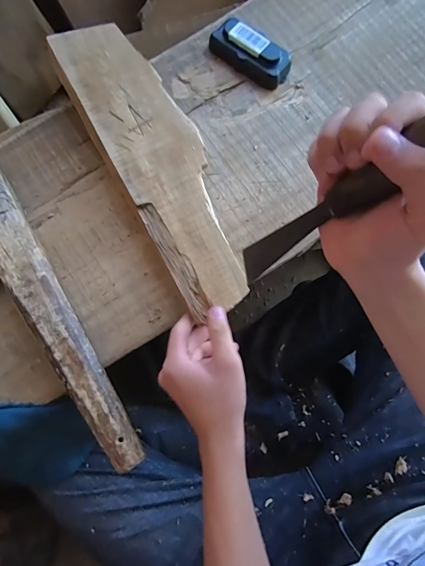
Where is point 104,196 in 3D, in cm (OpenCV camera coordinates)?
(-13.0, -10.4, 42.4)

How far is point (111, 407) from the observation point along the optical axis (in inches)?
13.50

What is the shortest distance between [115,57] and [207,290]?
11.71 inches

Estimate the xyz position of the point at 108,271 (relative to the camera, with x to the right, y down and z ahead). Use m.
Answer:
(-0.120, -0.014, 0.407)

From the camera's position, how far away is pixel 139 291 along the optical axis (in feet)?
1.318

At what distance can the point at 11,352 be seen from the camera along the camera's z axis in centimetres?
39.0

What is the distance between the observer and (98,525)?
42.3 centimetres

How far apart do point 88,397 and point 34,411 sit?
82 mm

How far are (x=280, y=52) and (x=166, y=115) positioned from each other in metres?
0.172

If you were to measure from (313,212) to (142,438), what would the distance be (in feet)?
1.309

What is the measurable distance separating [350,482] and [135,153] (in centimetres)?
45.4

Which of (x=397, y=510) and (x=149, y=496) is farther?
(x=149, y=496)

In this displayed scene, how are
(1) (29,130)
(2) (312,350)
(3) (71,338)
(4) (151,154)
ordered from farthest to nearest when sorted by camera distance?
(2) (312,350), (1) (29,130), (4) (151,154), (3) (71,338)

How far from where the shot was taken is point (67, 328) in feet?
1.152

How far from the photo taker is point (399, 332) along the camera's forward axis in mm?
270

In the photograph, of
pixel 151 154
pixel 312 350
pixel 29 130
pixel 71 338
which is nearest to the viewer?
pixel 71 338

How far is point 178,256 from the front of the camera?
37.3cm

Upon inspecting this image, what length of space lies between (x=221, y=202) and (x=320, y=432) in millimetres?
414

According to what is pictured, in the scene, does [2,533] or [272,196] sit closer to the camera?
[272,196]

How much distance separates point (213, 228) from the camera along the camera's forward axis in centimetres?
38.6

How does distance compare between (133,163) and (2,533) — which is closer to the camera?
(133,163)

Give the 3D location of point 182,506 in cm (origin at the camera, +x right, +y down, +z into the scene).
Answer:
(-3.6, 26.9, 42.4)

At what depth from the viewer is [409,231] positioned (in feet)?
0.653
